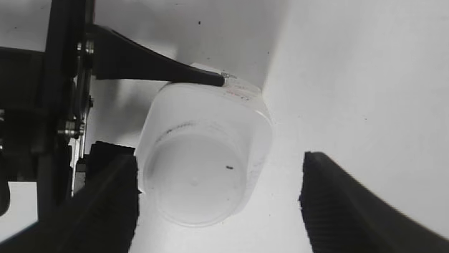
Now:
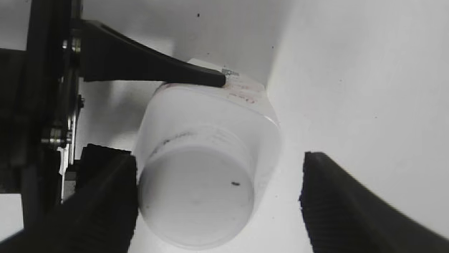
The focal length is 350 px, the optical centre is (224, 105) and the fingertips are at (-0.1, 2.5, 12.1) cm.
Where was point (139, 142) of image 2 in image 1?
[144, 134]
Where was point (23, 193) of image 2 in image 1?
[38, 181]
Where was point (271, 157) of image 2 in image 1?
[262, 149]
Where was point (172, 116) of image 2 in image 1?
[175, 109]
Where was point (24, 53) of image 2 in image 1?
[43, 54]
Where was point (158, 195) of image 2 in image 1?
[161, 177]
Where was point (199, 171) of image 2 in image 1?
[197, 156]
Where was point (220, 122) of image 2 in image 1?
[217, 116]
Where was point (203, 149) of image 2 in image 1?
[202, 137]
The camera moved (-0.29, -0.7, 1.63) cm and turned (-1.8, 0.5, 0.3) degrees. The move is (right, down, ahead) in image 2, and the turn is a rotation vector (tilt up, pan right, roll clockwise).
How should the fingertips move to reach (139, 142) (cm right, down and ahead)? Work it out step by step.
Same point in image 1: (144, 134)
Lens distortion: small
Without the rotation = (144, 134) rotated by (1.8, -0.5, -0.3) degrees = (141, 123)
Parallax in y = 123 - 142 = -19 px
Pixels from centre = 123 - 105 = 18 px
Depth = (focal length × move down - pixels from centre × move ahead) / parallax = (350 × (-0.7) - 18 × 1.63) / (-19) = (-245 - 29.34) / (-19) = -274.34 / (-19) = 14.4 cm
Right of the camera = (x - centre x) × depth / focal length = (139 - 224) × 14.4 / 350 = -3.5 cm
Down from the camera = (y - centre y) × depth / focal length = (142 - 105) × 14.4 / 350 = 1.5 cm
From the fingertips = (right, down, depth) - fingertips = (-3.5, 1.5, 14.4) - (-0.1, 2.5, 12.1) = (-3.4, -1.0, 2.3) cm
Between the fingers? no
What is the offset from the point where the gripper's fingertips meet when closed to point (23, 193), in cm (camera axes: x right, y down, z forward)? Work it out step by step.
Same point in image 1: (38, 181)
Lens distortion: small
Without the rotation = (38, 181) rotated by (1.8, -0.5, -0.3) degrees = (36, 171)
Parallax in y = 171 - 193 = -22 px
Pixels from centre = 171 - 105 = 66 px
Depth = (focal length × move down - pixels from centre × move ahead) / parallax = (350 × (-0.7) - 66 × 1.63) / (-22) = (-245 - 107.58) / (-22) = -352.58 / (-22) = 16.0 cm
Right of the camera = (x - centre x) × depth / focal length = (23 - 224) × 16.0 / 350 = -9.2 cm
Down from the camera = (y - centre y) × depth / focal length = (193 - 105) × 16.0 / 350 = 4.0 cm
From the fingertips = (right, down, depth) - fingertips = (-9.2, 4.0, 16.0) - (-0.1, 2.5, 12.1) = (-9.1, 1.5, 3.9) cm
Between the fingers? no
